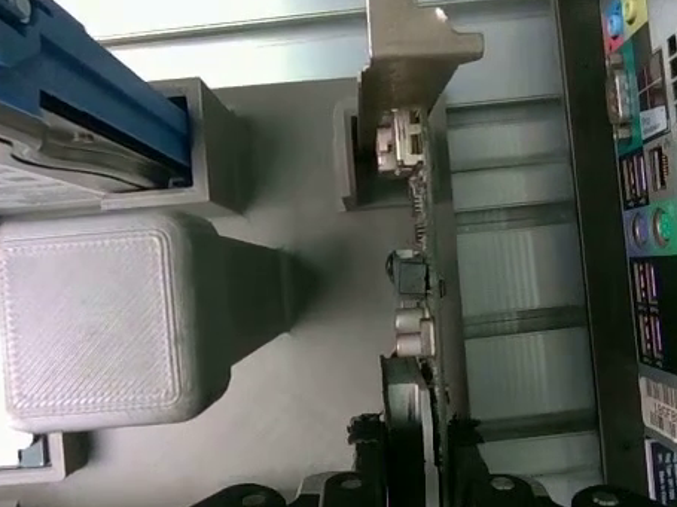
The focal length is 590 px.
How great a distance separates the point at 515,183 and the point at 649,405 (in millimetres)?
92

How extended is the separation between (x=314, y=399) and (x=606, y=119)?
14.5 centimetres

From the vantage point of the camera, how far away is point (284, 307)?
0.212 meters

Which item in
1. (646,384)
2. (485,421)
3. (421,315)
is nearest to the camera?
(421,315)

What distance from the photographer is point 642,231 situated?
0.607ft

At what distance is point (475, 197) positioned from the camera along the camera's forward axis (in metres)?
0.220

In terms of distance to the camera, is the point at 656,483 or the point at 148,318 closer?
the point at 148,318

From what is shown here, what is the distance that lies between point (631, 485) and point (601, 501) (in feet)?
0.396

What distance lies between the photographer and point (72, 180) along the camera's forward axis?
15.9cm

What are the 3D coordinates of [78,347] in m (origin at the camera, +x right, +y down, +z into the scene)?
(-0.034, 0.012, 0.079)

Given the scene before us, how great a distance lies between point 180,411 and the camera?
0.079 metres

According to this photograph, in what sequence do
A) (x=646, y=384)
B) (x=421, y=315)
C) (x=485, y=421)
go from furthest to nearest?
(x=485, y=421)
(x=646, y=384)
(x=421, y=315)

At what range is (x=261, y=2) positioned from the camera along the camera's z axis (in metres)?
0.229

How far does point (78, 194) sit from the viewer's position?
0.601ft

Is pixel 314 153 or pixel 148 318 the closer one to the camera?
pixel 148 318

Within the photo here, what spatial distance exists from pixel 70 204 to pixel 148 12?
83 millimetres

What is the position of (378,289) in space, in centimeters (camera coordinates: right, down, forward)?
(1.5, 1.3, 21.6)

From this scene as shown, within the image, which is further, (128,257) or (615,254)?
(615,254)

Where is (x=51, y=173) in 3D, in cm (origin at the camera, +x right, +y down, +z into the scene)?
(-6.9, -1.9, 14.7)

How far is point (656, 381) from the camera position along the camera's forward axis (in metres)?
0.183

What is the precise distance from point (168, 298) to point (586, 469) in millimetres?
192

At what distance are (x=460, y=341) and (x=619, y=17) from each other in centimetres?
12.4

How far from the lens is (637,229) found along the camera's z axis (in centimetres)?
18.8
